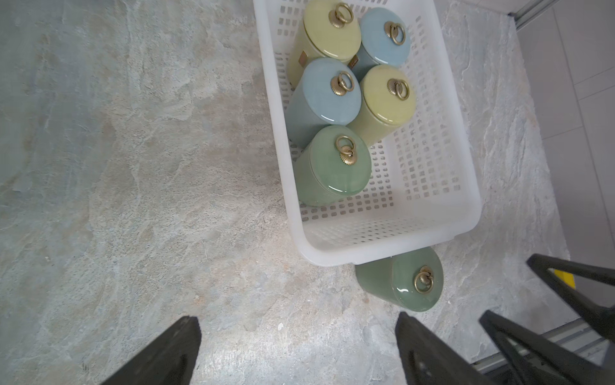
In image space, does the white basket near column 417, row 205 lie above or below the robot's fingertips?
above
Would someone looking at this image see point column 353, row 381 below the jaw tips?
yes
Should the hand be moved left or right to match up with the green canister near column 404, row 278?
right
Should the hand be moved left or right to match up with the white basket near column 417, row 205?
right
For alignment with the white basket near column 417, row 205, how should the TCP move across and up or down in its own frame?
right 7.0 in, then down 2.5 in
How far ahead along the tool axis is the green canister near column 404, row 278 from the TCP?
4.9 in
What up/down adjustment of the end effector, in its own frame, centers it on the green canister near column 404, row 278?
down 4.1 in
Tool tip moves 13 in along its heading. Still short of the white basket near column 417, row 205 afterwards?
no
